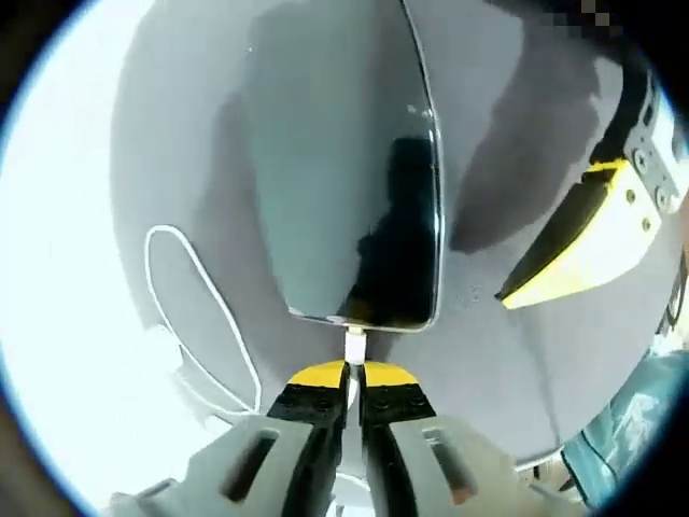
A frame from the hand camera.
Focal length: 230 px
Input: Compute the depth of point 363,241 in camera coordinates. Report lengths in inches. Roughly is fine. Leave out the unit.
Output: 3
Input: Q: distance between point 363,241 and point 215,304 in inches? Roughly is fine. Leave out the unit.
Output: 5
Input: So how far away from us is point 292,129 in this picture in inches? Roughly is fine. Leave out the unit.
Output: 3
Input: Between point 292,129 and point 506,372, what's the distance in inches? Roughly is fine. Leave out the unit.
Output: 6
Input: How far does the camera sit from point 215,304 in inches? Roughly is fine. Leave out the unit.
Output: 6
